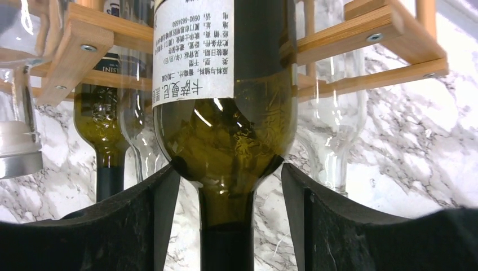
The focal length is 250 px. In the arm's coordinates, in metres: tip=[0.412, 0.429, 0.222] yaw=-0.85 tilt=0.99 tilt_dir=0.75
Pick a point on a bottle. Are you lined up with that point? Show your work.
Bottle: pixel (224, 56)
Going straight down, the gripper lands at: (231, 167)
Error right in the image ≈ 0.003 m
Error up in the image ≈ 0.043 m
Image right, in the arm's axes = (cos(yaw), sin(yaw)) = (cos(-0.85), sin(-0.85)) = (0.660, -0.751)
Image up, in the arm's axes = (-sin(yaw), cos(yaw)) = (0.751, 0.660)
Move = error right × image right + error up × image up = 0.003 × (0.660, -0.751) + 0.043 × (0.751, 0.660) = (0.034, 0.026) m
Goal = tip + move = (0.412, 0.429) + (0.034, 0.026) = (0.446, 0.455) m
Length of the move = √(0.034² + 0.026²) = 0.043 m
Lined up (within 0.02 m)? 0.043 ≥ 0.02, so no
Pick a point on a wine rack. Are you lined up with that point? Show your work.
Wine rack: pixel (380, 22)
Going straight down, the gripper lands at: (231, 167)
Error right in the image ≈ 0.074 m
Error up in the image ≈ 0.067 m
Image right, in the arm's axes = (cos(yaw), sin(yaw)) = (cos(-0.85), sin(-0.85)) = (0.660, -0.751)
Image up, in the arm's axes = (-sin(yaw), cos(yaw)) = (0.751, 0.660)
Move = error right × image right + error up × image up = 0.074 × (0.660, -0.751) + 0.067 × (0.751, 0.660) = (0.099, -0.011) m
Goal = tip + move = (0.412, 0.429) + (0.099, -0.011) = (0.511, 0.418) m
Length of the move = √(0.099² + (-0.011)²) = 0.100 m
Lined up (within 0.02 m)? 0.100 ≥ 0.02, so no
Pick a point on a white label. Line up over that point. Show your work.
White label: pixel (193, 60)
Going straight down, the gripper lands at: (231, 167)
Error right in the image ≈ -0.010 m
Error up in the image ≈ 0.042 m
Image right, in the arm's axes = (cos(yaw), sin(yaw)) = (cos(-0.85), sin(-0.85)) = (0.660, -0.751)
Image up, in the arm's axes = (-sin(yaw), cos(yaw)) = (0.751, 0.660)
Move = error right × image right + error up × image up = -0.010 × (0.660, -0.751) + 0.042 × (0.751, 0.660) = (0.025, 0.035) m
Goal = tip + move = (0.412, 0.429) + (0.025, 0.035) = (0.437, 0.464) m
Length of the move = √(0.025² + 0.035²) = 0.043 m
Lined up to begin with (within 0.02 m)? 0.043 ≥ 0.02, so no
